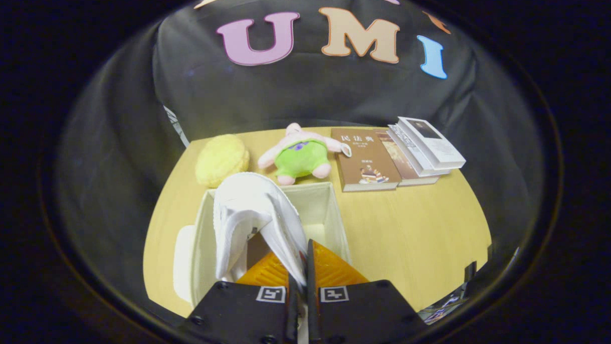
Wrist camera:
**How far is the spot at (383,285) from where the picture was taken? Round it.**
approximately 6 cm

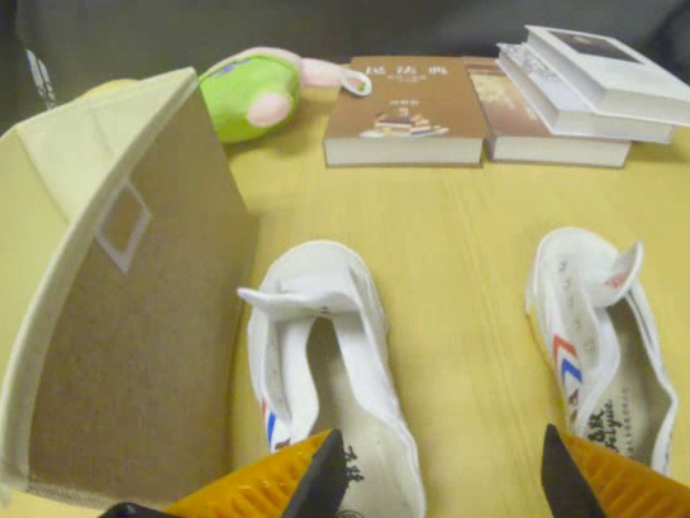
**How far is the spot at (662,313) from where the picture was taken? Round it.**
approximately 26 cm

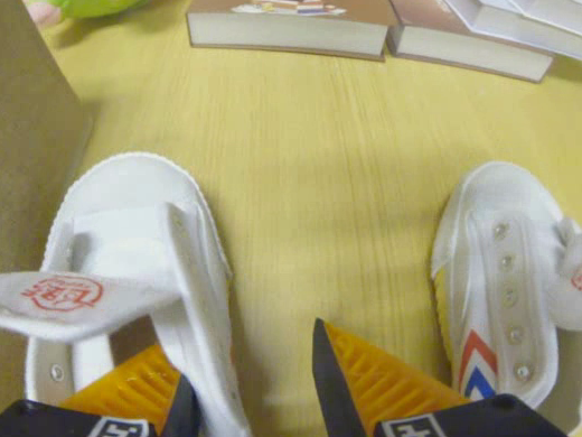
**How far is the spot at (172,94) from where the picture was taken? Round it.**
approximately 25 cm

